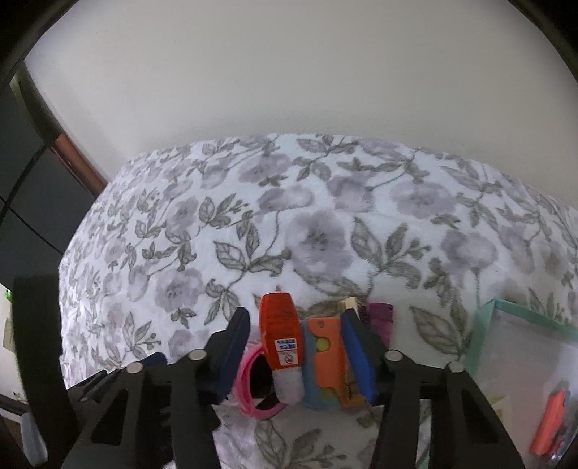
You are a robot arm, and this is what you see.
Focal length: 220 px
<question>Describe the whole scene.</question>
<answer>A black gripper reaches over a pale cloth printed with grey flowers and leaves, with a cluster of small colourful items between its dark ridged fingers. A pale green container with a few things in it sits at the lower right. A plain light wall is in the background.</answer>
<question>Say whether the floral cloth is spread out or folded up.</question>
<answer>The floral cloth is spread out.</answer>
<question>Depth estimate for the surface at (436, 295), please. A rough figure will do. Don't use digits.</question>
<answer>Six inches.</answer>
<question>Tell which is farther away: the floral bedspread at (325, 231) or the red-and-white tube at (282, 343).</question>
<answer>The floral bedspread.</answer>
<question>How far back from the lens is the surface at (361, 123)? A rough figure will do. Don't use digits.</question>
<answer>Eleven inches.</answer>
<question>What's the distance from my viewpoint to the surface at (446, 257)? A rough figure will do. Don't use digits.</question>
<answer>Seven inches.</answer>
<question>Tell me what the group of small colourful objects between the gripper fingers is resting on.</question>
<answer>They are resting on a cloth with a grey floral and leaf pattern.</answer>
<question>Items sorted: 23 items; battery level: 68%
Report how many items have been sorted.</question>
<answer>23 items</answer>
